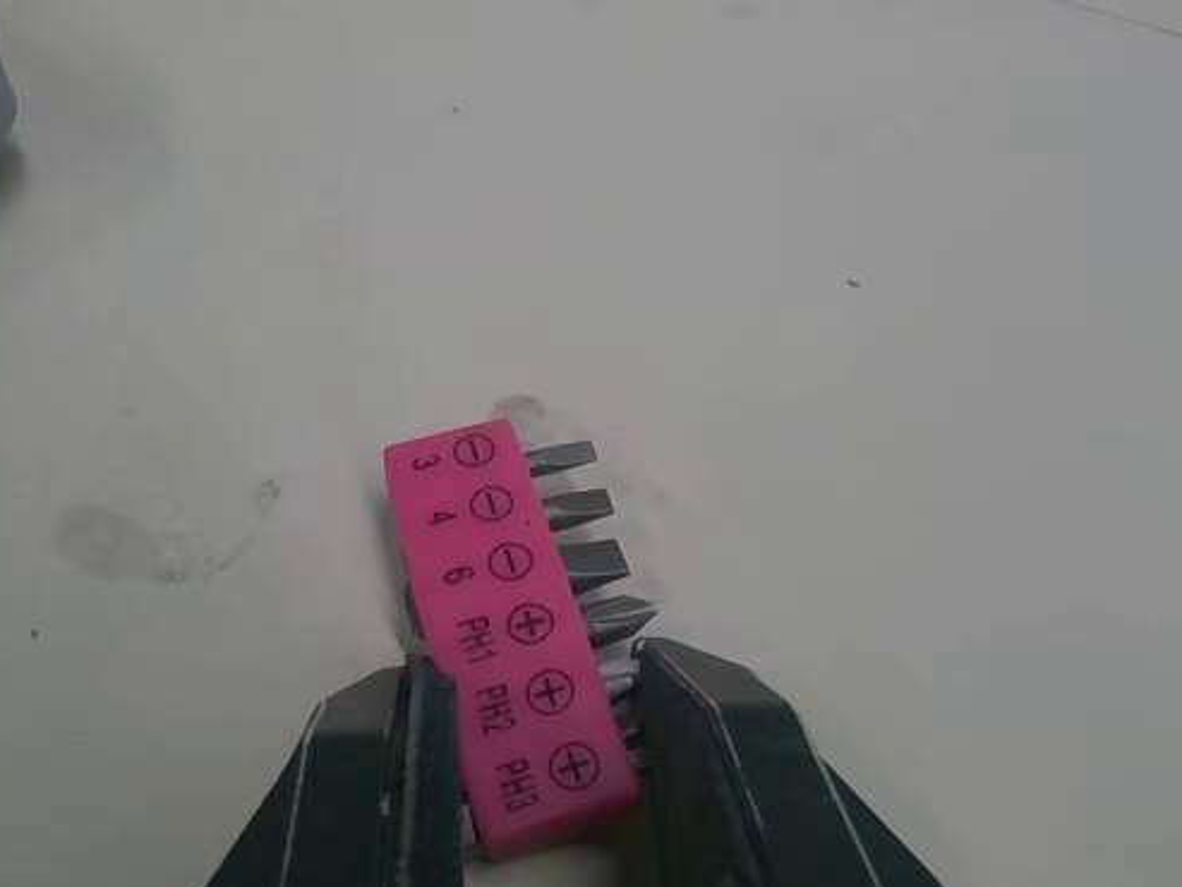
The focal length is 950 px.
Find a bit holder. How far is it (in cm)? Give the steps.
Position in the image: (483, 554)
Endpoints: (451, 430), (564, 832)
Size in pixels = sqrt((564 - 451)^2 + (832 - 430)^2) = 418 px
True size: about 4.5 cm
Distance from the camera = focal length * true size / size in pixels = 950 * 4.5 / 418 = 10.2 cm
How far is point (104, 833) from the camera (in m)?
0.094
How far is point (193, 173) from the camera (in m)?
0.146
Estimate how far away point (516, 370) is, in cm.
12.6
